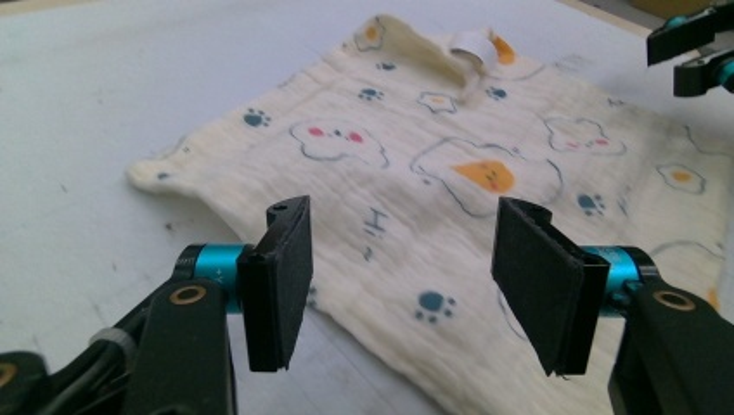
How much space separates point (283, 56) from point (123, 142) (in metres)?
0.131

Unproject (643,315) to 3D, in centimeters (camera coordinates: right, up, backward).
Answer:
(4.7, -1.8, -6.2)

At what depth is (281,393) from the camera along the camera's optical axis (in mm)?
132

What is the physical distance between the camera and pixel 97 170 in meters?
0.187

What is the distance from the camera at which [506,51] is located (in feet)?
1.088

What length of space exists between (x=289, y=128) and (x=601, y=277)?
0.192m

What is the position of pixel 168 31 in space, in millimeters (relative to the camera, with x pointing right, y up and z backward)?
(-150, 133, -283)

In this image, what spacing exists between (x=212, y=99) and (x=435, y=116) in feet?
0.479

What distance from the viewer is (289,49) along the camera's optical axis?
290 millimetres

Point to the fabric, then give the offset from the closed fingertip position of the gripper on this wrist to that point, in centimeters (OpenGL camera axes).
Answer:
(450,163), offset (4.0, 3.2, -11.3)

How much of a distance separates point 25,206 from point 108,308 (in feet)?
0.236

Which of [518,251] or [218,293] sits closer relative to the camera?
[218,293]

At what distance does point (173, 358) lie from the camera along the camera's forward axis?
0.053 meters

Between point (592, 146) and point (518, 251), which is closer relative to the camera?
point (518, 251)

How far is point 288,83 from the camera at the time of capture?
0.846ft

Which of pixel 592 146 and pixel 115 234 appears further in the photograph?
pixel 592 146

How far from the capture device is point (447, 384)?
0.465ft

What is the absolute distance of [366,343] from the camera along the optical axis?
14.8cm
